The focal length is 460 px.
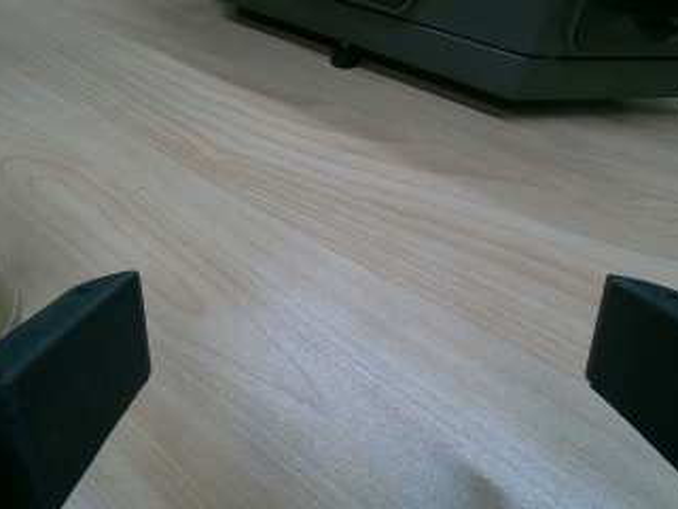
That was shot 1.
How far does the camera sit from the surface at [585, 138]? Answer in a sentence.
From where the picture was taken, the surface at [585, 138] is about 242 mm away.

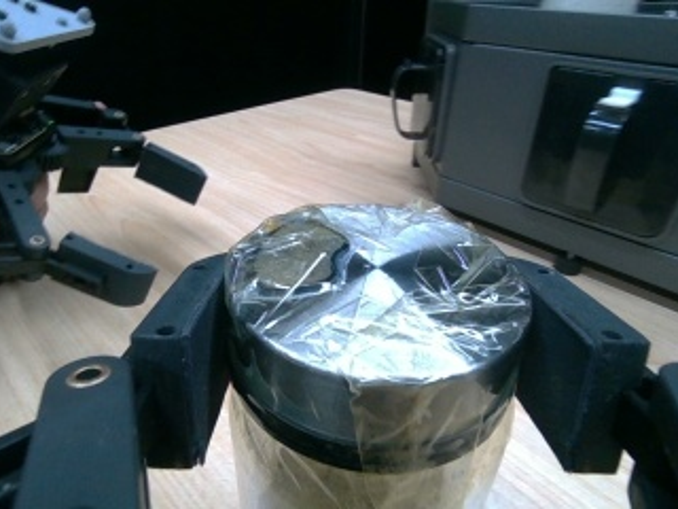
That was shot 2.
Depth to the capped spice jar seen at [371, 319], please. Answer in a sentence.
The capped spice jar seen at [371, 319] sits 73 mm from the camera.

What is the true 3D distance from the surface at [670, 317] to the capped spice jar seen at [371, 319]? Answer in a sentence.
Going straight from the surface at [670, 317] to the capped spice jar seen at [371, 319] covers 230 mm.

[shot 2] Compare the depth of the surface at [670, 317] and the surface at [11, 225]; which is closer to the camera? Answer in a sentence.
Between the surface at [11, 225] and the surface at [670, 317], the nearer to the camera turns out to be the surface at [11, 225].

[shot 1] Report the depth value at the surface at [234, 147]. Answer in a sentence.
The camera sees the surface at [234, 147] at a depth of 232 mm.

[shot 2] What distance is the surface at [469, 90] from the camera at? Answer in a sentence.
The surface at [469, 90] is at a depth of 270 mm.

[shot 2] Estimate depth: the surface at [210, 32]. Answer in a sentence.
The camera's distance to the surface at [210, 32] comes out to 1074 mm.

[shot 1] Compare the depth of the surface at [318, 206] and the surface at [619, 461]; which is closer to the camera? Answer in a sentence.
Comparing the surface at [318, 206] and the surface at [619, 461], the smaller distance from the camera belongs to the surface at [619, 461].

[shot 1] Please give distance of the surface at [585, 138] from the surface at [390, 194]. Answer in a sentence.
The surface at [585, 138] and the surface at [390, 194] sit about 115 mm from each other.

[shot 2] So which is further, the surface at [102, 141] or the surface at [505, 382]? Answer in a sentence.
As for the surface at [102, 141] and the surface at [505, 382], the farther away is the surface at [102, 141].

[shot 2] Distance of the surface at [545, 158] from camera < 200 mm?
No

